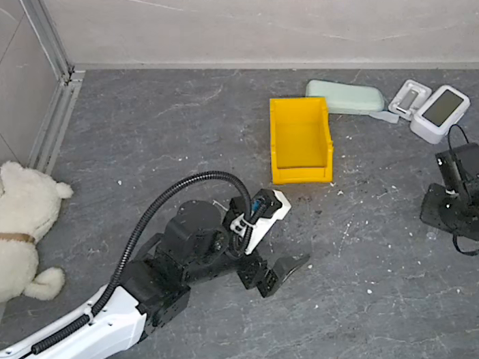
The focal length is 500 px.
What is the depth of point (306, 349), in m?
0.82
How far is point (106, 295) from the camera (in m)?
0.56
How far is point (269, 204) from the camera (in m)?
0.66
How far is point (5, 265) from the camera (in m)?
0.84
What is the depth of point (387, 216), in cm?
97.6
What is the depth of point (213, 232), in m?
0.63
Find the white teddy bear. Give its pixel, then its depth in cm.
(14, 204), 88.6 cm
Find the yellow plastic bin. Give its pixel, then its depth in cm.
(300, 135), 113.7 cm
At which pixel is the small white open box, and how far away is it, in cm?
(406, 103), 114.4 cm
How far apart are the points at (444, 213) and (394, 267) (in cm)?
18.4
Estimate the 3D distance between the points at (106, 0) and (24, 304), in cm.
63.9
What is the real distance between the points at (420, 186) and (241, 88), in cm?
47.0
